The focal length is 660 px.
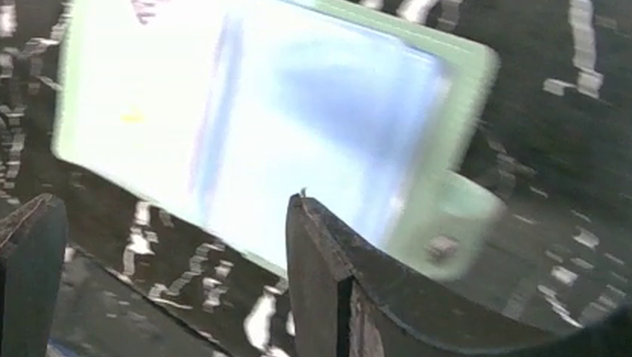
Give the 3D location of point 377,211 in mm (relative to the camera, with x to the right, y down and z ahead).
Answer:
(19, 11, 224)

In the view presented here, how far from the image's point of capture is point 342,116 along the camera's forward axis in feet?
0.715

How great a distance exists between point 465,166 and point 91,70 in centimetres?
14.7

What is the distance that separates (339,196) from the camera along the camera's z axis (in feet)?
0.747

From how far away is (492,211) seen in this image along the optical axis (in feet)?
0.714

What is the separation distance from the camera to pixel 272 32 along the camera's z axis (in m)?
0.219

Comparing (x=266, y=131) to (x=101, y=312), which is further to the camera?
(x=101, y=312)

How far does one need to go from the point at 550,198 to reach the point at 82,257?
8.16 inches

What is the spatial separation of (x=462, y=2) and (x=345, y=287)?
129 millimetres

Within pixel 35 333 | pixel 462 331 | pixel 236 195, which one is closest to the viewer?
pixel 462 331

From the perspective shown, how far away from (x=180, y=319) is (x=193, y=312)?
12 millimetres

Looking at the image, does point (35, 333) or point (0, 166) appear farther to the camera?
point (0, 166)

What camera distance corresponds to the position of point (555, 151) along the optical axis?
8.04 inches

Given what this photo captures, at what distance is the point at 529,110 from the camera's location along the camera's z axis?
20.3 cm

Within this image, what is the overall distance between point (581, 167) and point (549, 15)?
0.044 metres

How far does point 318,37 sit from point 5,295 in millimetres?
140

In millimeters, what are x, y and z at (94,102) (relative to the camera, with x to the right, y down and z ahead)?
(-90, -31, 258)

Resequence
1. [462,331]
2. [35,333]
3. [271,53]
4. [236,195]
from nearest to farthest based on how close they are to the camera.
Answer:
[462,331] → [35,333] → [271,53] → [236,195]

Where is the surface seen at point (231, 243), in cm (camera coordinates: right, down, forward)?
(-3.3, 2.5, 25.3)

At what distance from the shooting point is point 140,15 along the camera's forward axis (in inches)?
9.28

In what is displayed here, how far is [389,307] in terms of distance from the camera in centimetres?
8.6

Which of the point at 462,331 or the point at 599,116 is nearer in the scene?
the point at 462,331

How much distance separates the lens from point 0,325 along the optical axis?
96 millimetres
